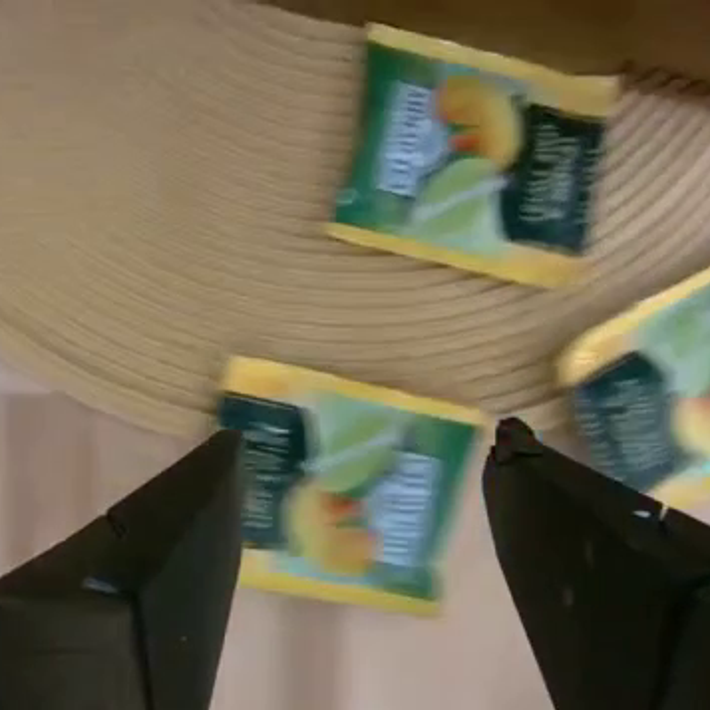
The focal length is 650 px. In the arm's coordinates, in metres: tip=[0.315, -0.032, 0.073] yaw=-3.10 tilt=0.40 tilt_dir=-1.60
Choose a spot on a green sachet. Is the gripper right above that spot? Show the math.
Green sachet: pixel (341, 504)
Going straight down, the gripper lands at: (344, 427)
Offset right in the picture ≈ -0.001 m
Offset up in the picture ≈ -0.022 m
Picture right, in the arm's axes = (cos(yaw), sin(yaw)) = (cos(-3.10), sin(-3.10)) = (-0.999, -0.042)
Picture up, in the arm's axes = (-sin(yaw), cos(yaw)) = (0.042, -0.999)
Move = offset right × picture right + offset up × picture up = -0.001 × (-0.999, -0.042) + (-0.022) × (0.042, -0.999) = (0.000, 0.022) m
Target = tip + move = (0.315, -0.032) + (0.000, 0.022) = (0.315, -0.010) m
Distance to move = √(0.000² + 0.022²) = 0.022 m
Lined up (within 0.02 m)? 0.022 ≥ 0.02, so no
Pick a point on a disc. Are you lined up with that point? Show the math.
Disc: pixel (42, 219)
Going straight down, the gripper lands at: (344, 427)
Offset right in the picture ≈ -0.087 m
Offset up in the picture ≈ 0.059 m
Picture right, in the arm's axes = (cos(yaw), sin(yaw)) = (cos(-3.10), sin(-3.10)) = (-0.999, -0.042)
Picture up, in the arm's axes = (-sin(yaw), cos(yaw)) = (0.042, -0.999)
Move = offset right × picture right + offset up × picture up = -0.087 × (-0.999, -0.042) + 0.059 × (0.042, -0.999) = (0.089, -0.055) m
Target = tip + move = (0.315, -0.032) + (0.089, -0.055) = (0.404, -0.087) m
Distance to move = √(0.089² + (-0.055)²) = 0.105 m
Lined up (within 0.02 m)? 0.105 ≥ 0.02, so no
